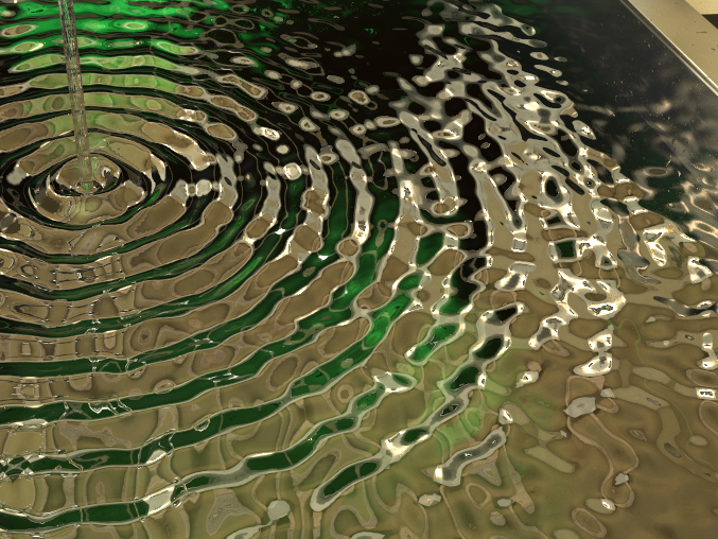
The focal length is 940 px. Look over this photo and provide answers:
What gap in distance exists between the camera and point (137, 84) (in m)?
1.19

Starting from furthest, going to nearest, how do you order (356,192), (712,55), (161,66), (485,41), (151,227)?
(485,41) > (161,66) > (712,55) > (356,192) > (151,227)

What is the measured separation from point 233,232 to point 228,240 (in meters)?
0.01

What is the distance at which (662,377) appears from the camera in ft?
2.85

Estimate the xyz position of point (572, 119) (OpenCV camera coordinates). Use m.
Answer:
(0.28, -0.20, 1.21)

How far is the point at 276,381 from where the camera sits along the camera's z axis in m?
0.83

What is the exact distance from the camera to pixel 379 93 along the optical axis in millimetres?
1218

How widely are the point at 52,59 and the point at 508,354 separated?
0.71 metres

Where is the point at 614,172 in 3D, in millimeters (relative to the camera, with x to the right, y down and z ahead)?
(311, -117, 1120)

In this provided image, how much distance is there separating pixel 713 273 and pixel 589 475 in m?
0.32

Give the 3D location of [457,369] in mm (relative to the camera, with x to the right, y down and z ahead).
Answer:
(90, 91, 856)

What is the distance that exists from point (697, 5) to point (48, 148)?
2.55 metres

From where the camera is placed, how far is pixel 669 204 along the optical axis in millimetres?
1076

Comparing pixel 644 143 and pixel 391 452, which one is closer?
pixel 391 452

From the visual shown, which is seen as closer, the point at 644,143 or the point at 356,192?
the point at 356,192

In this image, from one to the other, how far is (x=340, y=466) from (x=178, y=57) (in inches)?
27.2

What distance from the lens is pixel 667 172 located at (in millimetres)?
1129

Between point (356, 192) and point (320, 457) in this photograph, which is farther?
point (356, 192)

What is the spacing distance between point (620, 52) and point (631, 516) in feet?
2.39

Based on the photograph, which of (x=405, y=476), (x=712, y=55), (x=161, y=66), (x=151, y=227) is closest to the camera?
(x=405, y=476)

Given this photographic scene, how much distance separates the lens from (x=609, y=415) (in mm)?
822

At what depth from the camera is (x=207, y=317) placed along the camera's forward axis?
2.90 ft

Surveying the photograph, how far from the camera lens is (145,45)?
1.25 meters
